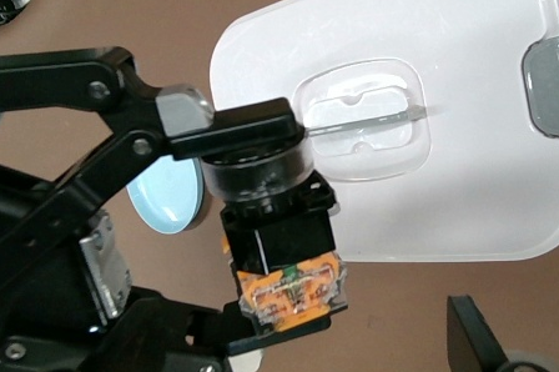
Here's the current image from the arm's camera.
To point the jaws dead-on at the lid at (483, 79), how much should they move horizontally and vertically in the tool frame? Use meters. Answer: You'd move 0.117 meters right and 0.075 meters up.
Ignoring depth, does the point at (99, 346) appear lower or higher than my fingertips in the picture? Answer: The point at (99, 346) is lower in the picture.
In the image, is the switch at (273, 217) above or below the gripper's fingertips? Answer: The switch at (273, 217) appears above the gripper's fingertips in the image.
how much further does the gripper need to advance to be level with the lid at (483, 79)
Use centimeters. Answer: Still 19.0 centimeters.
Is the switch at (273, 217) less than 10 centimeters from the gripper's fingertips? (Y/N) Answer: Y.
